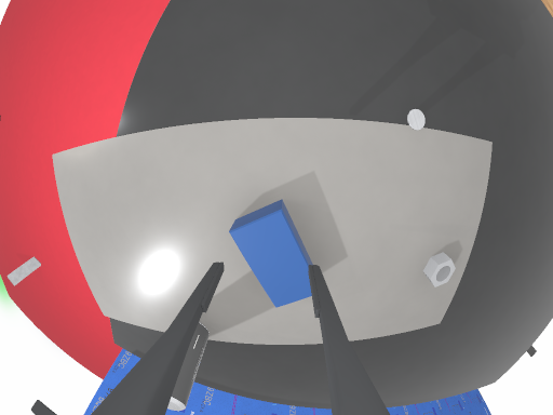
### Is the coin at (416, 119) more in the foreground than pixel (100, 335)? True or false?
True.

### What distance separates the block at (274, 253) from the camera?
21 cm.

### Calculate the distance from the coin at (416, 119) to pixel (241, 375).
48 cm.

